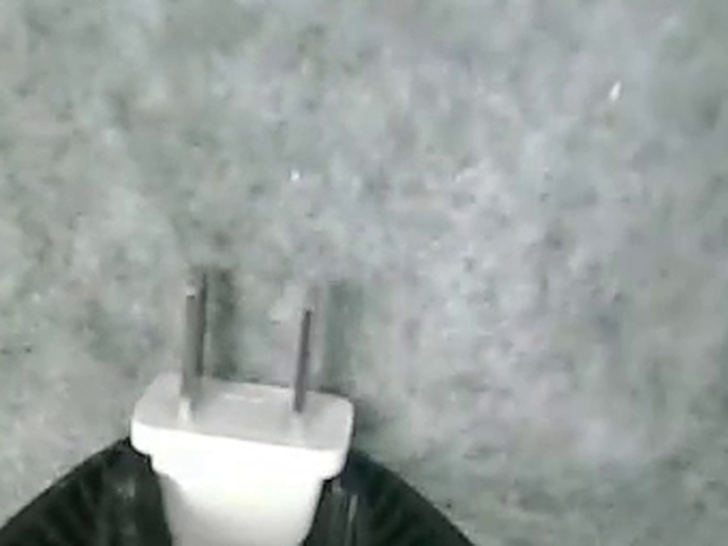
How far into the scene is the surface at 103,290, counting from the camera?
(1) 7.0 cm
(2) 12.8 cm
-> 2
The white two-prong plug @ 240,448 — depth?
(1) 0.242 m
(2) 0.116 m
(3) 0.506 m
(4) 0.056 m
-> 2
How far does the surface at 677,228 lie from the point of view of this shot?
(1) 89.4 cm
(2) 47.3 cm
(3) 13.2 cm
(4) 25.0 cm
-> 3
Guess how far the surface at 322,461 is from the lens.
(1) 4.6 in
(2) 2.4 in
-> 1
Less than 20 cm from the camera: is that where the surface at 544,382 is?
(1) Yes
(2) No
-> 1
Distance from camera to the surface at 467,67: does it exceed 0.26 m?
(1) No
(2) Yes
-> 1
